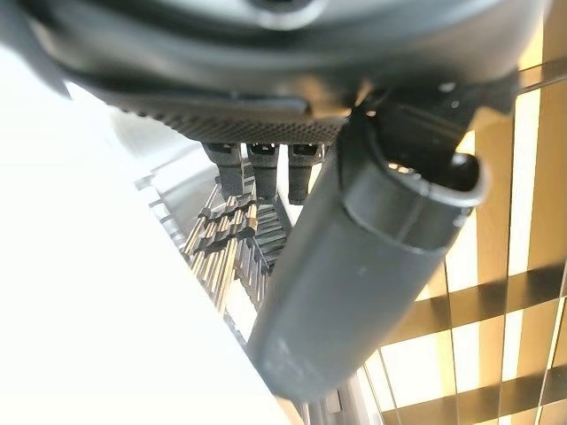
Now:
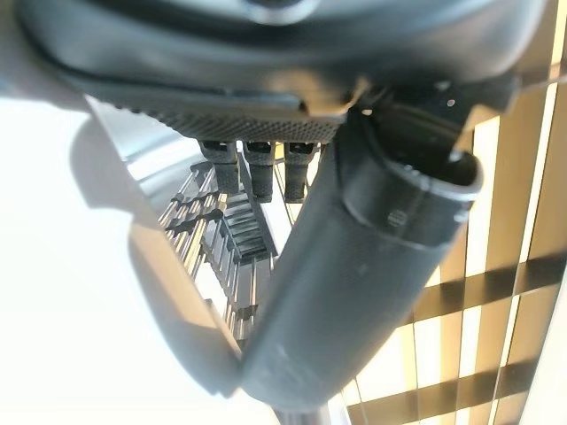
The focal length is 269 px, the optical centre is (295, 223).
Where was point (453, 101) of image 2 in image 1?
on the gripper
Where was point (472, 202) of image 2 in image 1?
on the gripper
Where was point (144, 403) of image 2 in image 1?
out of view
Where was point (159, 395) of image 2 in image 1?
out of view
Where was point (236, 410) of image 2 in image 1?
out of view
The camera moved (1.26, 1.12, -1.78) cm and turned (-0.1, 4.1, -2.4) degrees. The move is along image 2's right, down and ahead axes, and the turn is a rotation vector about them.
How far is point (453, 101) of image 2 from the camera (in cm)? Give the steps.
In image 1: it moves with the camera, so can't triangulate
Estimated depth ≈ 5.3 cm
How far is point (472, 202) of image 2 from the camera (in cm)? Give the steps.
In image 1: it moves with the camera, so can't triangulate
Estimated depth ≈ 5.3 cm
